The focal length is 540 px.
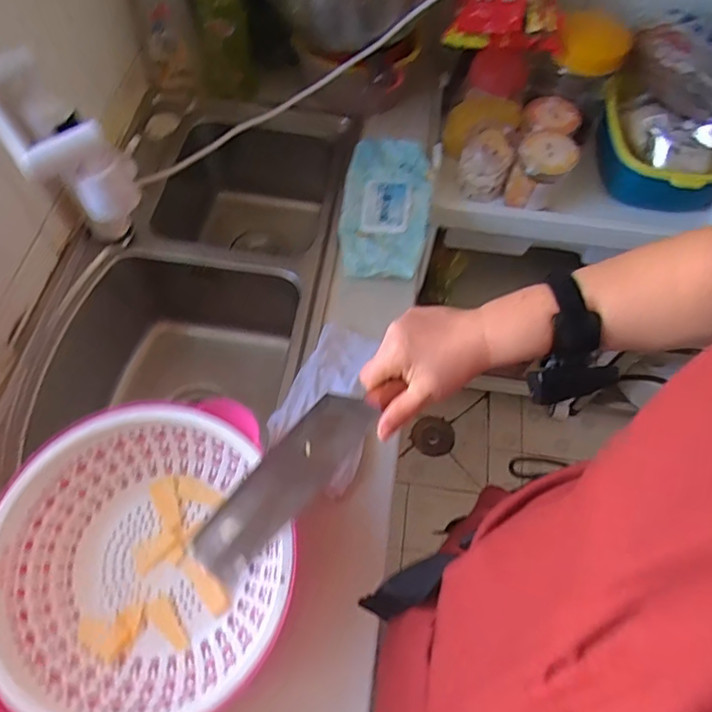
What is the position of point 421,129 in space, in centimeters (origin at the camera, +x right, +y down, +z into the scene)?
(11.5, -39.9, 94.3)

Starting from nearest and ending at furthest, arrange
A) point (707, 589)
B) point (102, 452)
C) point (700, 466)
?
point (707, 589), point (700, 466), point (102, 452)

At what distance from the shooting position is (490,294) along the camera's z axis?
1191 mm

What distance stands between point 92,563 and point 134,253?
0.443 m

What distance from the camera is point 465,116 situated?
0.938m

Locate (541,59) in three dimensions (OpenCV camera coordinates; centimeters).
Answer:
(28.8, -46.0, 82.9)

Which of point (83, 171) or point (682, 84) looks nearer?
point (83, 171)

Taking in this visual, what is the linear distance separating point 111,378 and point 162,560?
61.7 cm

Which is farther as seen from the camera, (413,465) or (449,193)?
(413,465)

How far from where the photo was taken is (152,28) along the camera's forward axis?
84.8 centimetres

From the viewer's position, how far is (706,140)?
2.720 feet

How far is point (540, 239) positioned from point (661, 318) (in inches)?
20.72

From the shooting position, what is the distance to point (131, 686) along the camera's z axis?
51.8 cm

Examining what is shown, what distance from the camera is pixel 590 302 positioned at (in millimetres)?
423

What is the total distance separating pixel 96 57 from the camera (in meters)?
0.833

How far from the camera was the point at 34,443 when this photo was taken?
1067 millimetres

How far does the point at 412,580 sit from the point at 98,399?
0.907 meters

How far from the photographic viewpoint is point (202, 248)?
804 millimetres

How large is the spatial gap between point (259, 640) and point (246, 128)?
78.4 centimetres

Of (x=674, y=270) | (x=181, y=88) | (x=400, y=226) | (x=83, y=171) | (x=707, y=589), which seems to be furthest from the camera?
(x=181, y=88)

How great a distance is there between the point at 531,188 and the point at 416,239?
20.6cm

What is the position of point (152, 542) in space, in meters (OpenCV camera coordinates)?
(-0.221, 0.202, 0.580)

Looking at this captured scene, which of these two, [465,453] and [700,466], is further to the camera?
[465,453]
